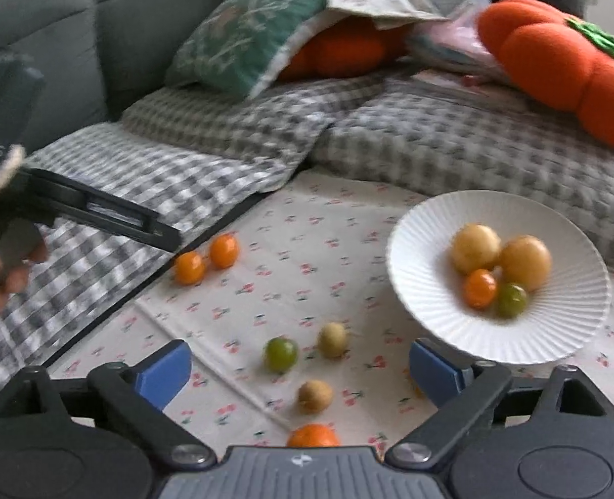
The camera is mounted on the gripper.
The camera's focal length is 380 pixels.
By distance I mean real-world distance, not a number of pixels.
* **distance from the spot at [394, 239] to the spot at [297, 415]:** 17.4 cm.
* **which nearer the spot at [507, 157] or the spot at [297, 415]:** The spot at [297, 415].
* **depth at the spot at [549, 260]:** 28.7 cm.
